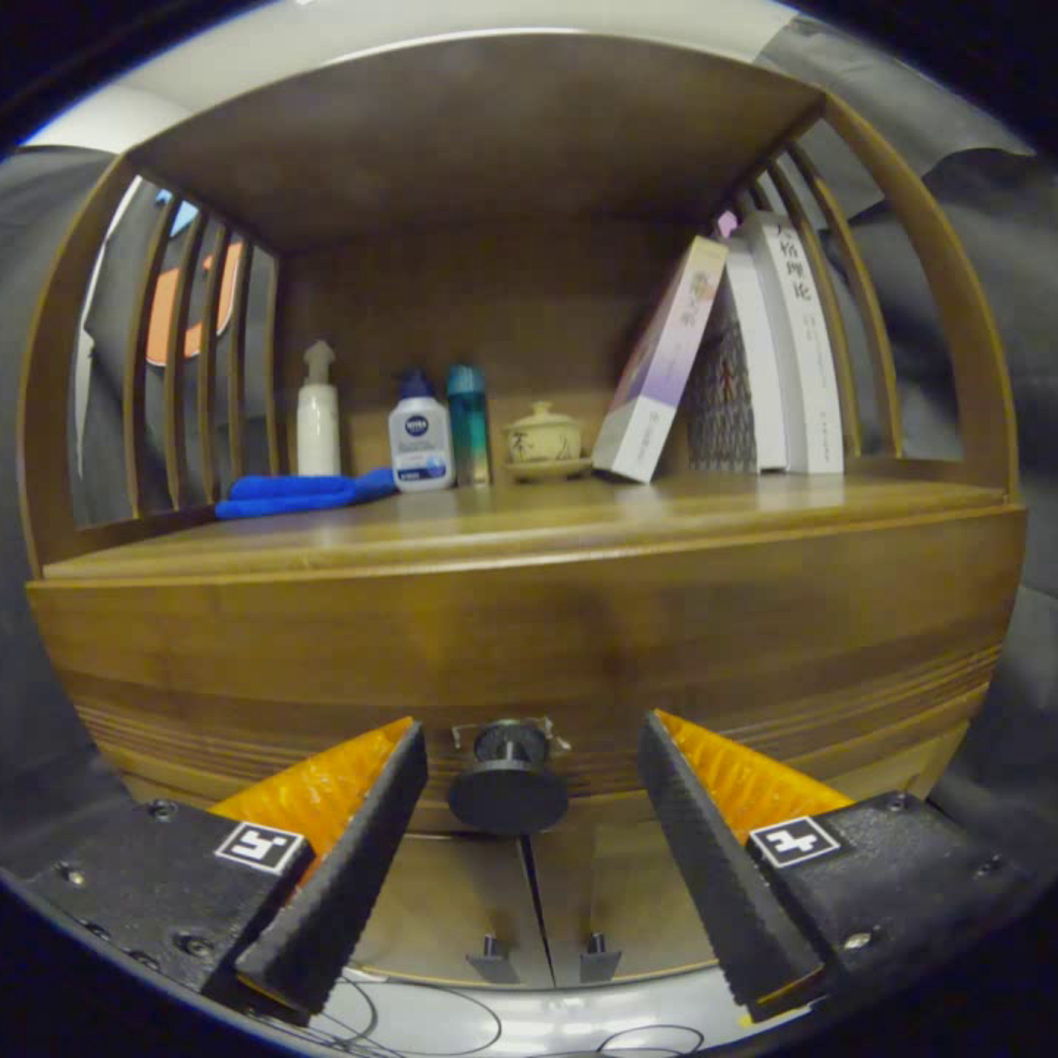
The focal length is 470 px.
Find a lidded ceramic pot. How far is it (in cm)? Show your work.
Pixel: (544, 437)
Edges: (507, 447), (584, 434)
Span in pixels = √((584 − 507)² + (447 − 434)²) = 78 px
Real span ≈ 7.5 cm
Distance = focal length × real span / span in pixels = 470 × 7.5 / 78 = 45.2 cm
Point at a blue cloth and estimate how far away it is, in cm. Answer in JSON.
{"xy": [299, 492], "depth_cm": 37.8}
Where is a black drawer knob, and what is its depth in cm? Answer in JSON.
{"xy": [509, 779], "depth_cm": 12.6}
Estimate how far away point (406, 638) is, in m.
0.163
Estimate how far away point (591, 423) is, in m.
0.515
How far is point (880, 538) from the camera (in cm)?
15.7
